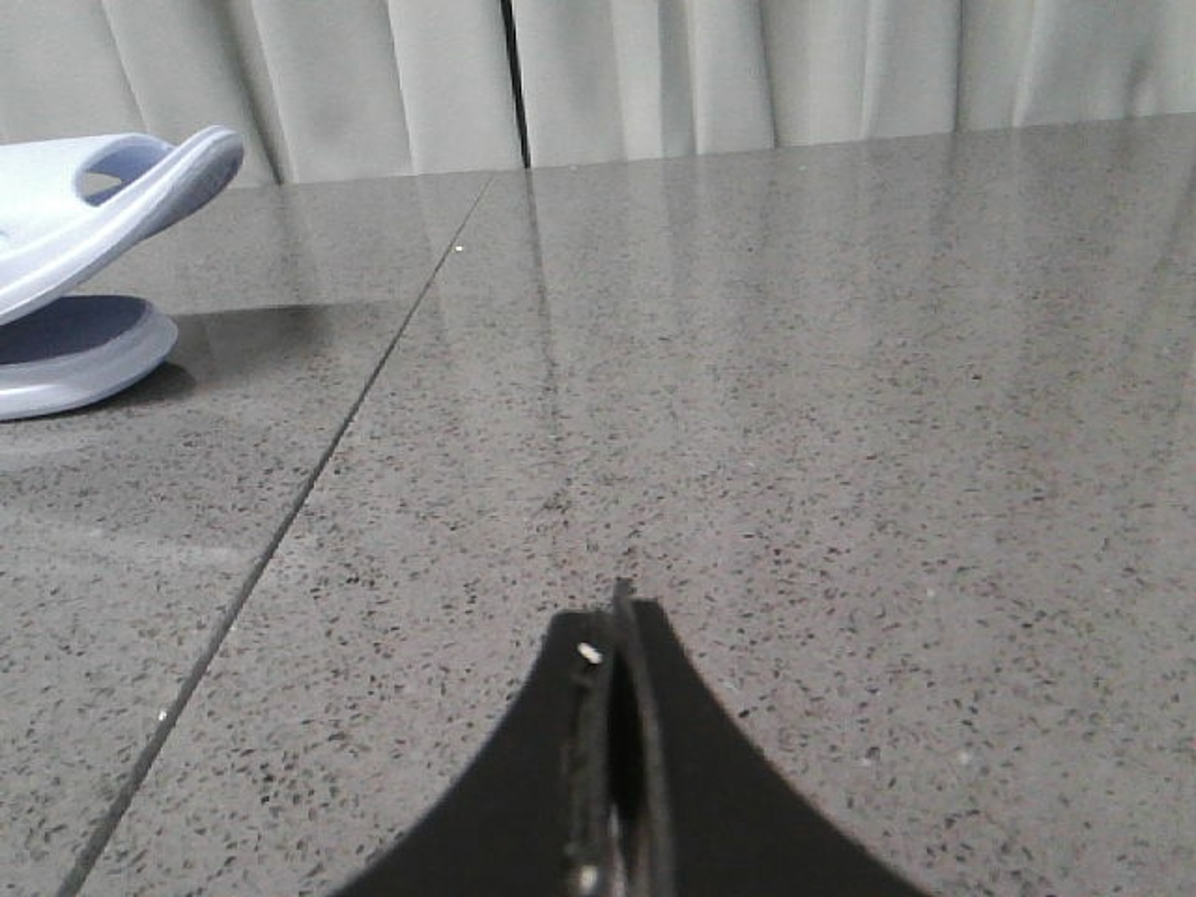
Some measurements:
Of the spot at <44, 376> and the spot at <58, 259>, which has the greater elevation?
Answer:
spot at <58, 259>
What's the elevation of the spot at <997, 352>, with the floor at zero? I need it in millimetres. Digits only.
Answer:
0
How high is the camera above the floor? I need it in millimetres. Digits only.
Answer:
159
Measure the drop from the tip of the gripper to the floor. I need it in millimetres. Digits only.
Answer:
75
